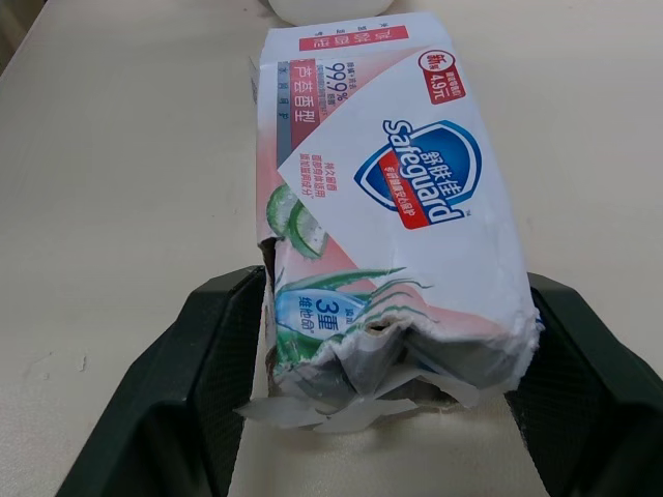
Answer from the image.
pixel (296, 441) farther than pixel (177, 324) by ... 22 millimetres.
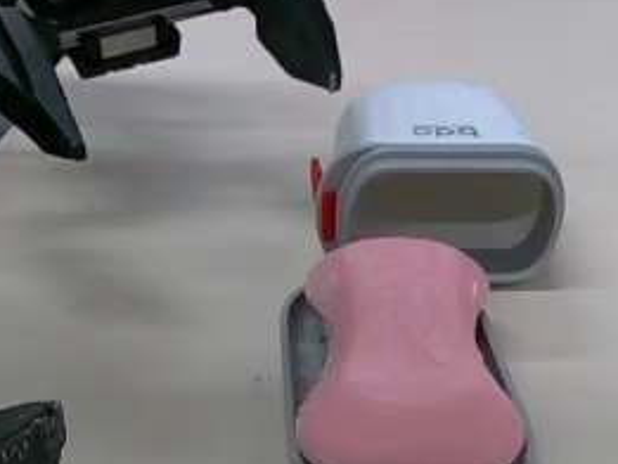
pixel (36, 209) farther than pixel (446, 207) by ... 66 millimetres.
